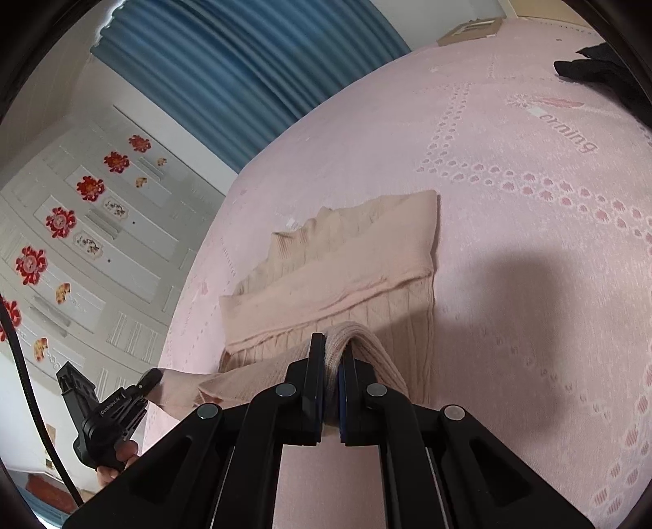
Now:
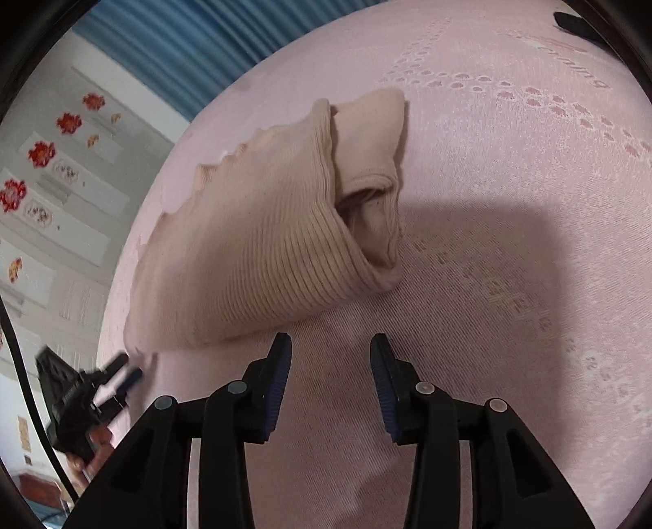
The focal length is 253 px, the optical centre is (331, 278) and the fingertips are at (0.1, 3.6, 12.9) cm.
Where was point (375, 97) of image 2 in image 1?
[417, 202]
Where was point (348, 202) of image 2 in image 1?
[400, 284]
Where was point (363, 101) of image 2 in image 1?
[408, 203]
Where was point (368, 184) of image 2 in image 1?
[414, 276]
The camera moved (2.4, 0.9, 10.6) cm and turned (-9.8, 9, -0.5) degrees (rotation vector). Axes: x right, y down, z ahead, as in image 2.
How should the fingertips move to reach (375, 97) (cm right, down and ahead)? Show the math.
Same point in image 1: (417, 202)
Lens distortion: too large to triangulate
Depth ≈ 17.3 cm
Right of the camera ≈ 3.7 cm
Down from the camera ≈ -15.5 cm
Offset = (right, down, depth) - fingertips = (3.7, -15.5, 17.3) - (0.1, 3.6, 12.9) = (3.6, -19.1, 4.4) cm
Would closing now pinch that exact spot? no
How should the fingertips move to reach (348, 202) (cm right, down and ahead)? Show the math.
Same point in image 1: (400, 284)
Lens distortion: small
With the camera's turn undone = (400, 284) rotated by (9.8, -9, 0.5) degrees = (359, 241)
Parallax in y = 241 - 202 = 39 px
Pixels from centre = 241 - 278 = -37 px
Depth = (focal length · move down - pixels from centre · move ahead) / parallax = (253 · 0.9 - (-37) · 10.6) / 39 = (227.7 - (-392.2)) / 39 = 619.9 / 39 = 15.9 cm
Right of the camera ≈ 1.1 cm
Down from the camera ≈ -5.0 cm
Offset = (right, down, depth) - fingertips = (1.1, -5.0, 15.9) - (0.1, 3.6, 12.9) = (1.0, -8.6, 3.0) cm
Would closing now pinch that exact spot? no
